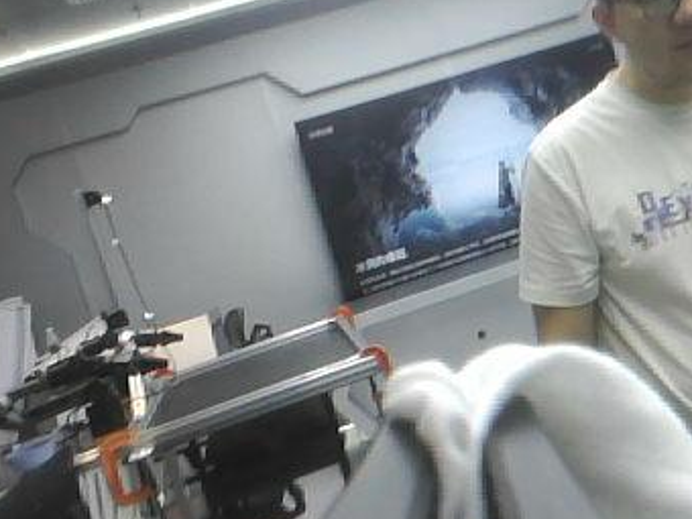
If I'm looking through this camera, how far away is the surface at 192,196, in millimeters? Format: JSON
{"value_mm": 5174}

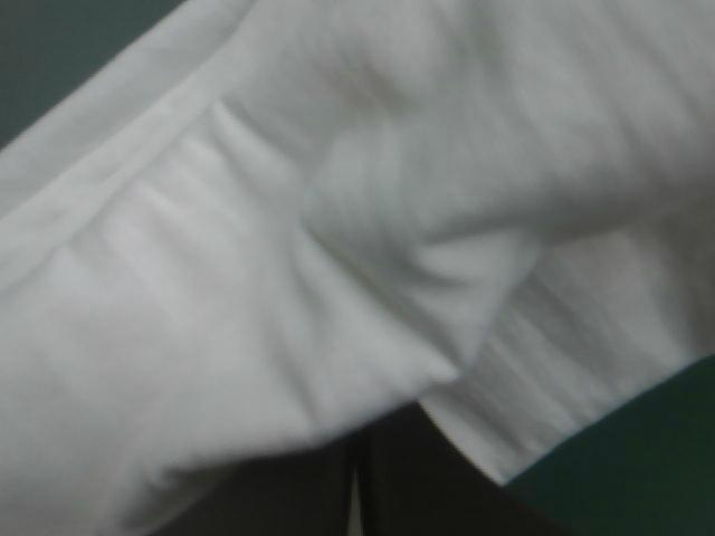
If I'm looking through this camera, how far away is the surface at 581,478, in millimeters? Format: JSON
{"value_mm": 131}

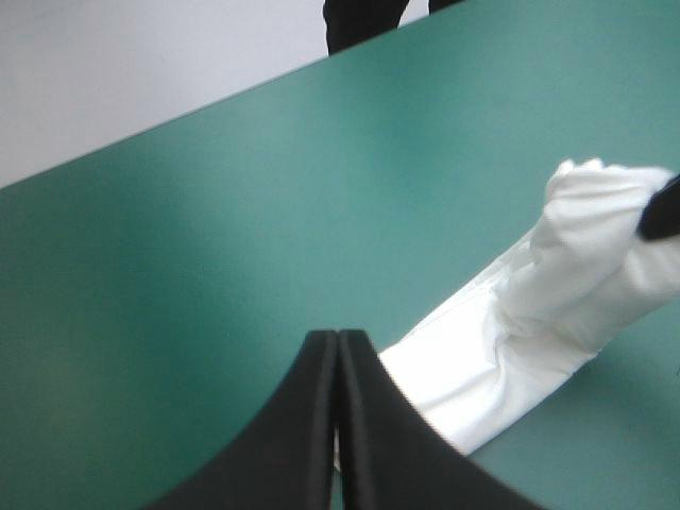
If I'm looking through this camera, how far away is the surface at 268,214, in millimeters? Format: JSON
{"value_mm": 576}

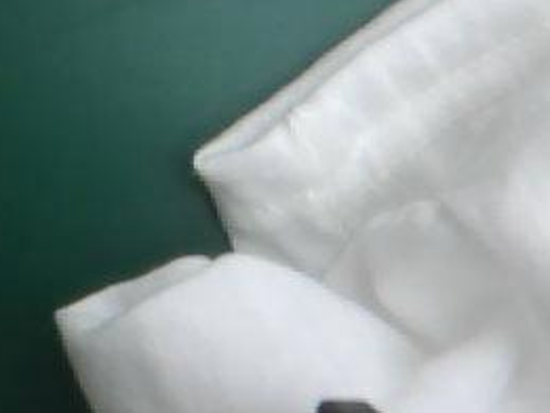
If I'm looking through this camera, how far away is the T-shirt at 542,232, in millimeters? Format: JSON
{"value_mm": 175}

